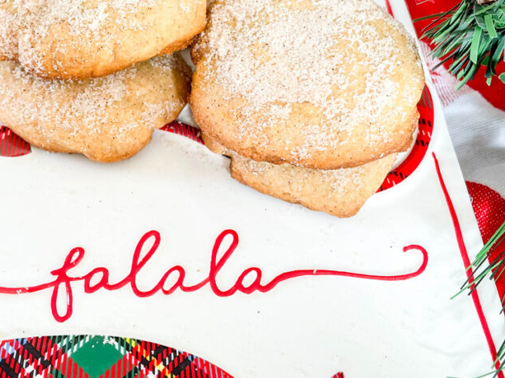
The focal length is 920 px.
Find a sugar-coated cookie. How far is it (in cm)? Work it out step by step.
Position in the image: (306, 76)
Endpoints: (193, 53), (417, 99)
Size in the image = √((417 − 193)² + (99 − 53)²) = 229 px
Physical size ≈ 7.3 cm
Distance from the camera = focal length × physical size / size in the image = 920 × 7.3 / 229 = 29.3 cm
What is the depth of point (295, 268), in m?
0.30
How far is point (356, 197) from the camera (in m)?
0.31
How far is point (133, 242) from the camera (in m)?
0.31
